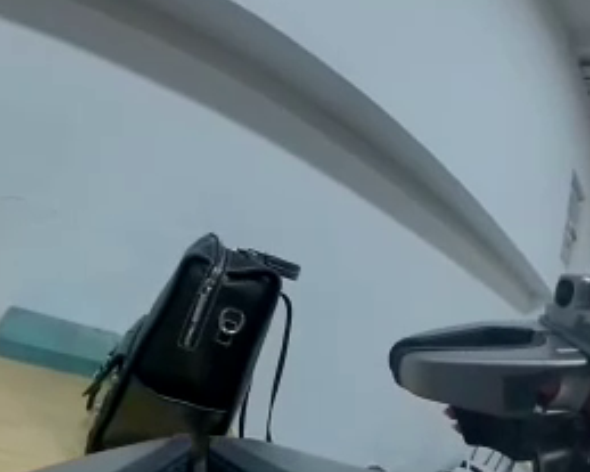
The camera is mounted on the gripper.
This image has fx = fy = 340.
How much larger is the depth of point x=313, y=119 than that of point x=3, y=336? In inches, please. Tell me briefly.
Around 20.0 inches, I think.
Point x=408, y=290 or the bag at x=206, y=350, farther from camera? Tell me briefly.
I'd go with point x=408, y=290.
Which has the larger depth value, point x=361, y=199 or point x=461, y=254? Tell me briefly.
Farther: point x=461, y=254
